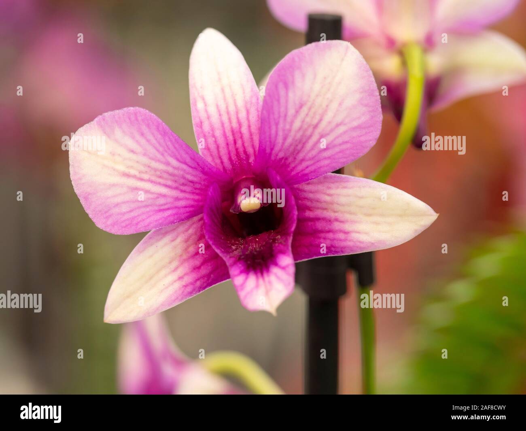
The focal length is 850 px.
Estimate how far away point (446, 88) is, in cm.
16.9
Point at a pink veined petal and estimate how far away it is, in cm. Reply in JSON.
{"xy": [137, 173], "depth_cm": 14.1}
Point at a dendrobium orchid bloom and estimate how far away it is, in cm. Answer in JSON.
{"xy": [232, 166], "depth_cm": 14.7}
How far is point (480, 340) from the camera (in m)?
0.234
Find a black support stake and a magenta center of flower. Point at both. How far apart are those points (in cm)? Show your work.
Black support stake: at (322, 274), depth ≈ 16.4 cm
Magenta center of flower: at (253, 208), depth ≈ 14.2 cm
Offset across the image ≈ 1.8 cm
Depth offset = 16.4 − 14.2 = 2.2 cm
Total distance = √(offset across the image² + depth offset²) = √(1.8² + 2.2²) = 2.8 cm
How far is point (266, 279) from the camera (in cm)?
13.5
